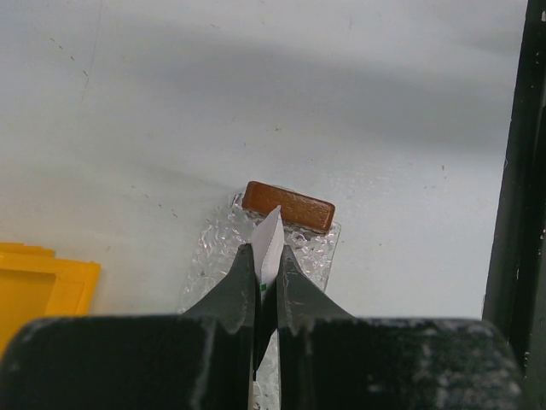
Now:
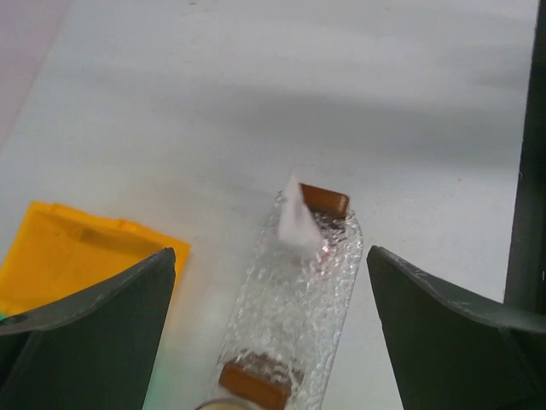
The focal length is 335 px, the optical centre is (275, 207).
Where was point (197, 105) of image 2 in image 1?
[93, 47]
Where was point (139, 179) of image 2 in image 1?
[9, 161]
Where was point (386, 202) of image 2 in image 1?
[360, 195]
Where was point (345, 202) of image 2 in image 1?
[330, 215]
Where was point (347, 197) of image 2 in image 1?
[332, 208]
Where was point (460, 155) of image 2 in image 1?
[444, 137]
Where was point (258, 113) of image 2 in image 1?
[187, 66]
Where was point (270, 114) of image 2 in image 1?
[204, 68]
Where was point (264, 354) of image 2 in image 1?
hidden
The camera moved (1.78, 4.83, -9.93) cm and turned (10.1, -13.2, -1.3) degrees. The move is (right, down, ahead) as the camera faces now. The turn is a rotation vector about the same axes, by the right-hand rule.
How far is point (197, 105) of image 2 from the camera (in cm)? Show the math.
In image 1: (93, 47)
Lens distortion: small
With the camera's turn undone = (93, 47) rotated by (-10.1, 13.2, 1.3) degrees = (193, 122)
Parallax in y = 122 - 105 = 17 px
Pixels from centre = 122 - 207 = -85 px
Depth = (focal length · move down - pixels from centre · move ahead) / parallax = (335 · 4.83 - (-85) · (-9.93)) / 17 = (1618.05 - 844.05) / 17 = 774 / 17 = 45.5 cm
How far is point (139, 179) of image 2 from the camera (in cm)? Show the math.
In image 1: (9, 161)
Lens distortion: small
With the camera's turn undone = (9, 161) rotated by (-10.1, 13.2, 1.3) degrees = (119, 218)
Parallax in y = 218 - 179 = 39 px
Pixels from centre = 218 - 207 = 11 px
Depth = (focal length · move down - pixels from centre · move ahead) / parallax = (335 · 4.83 - 11 · (-9.93)) / 39 = (1618.05 - (-109.23)) / 39 = 1727.28 / 39 = 44.3 cm
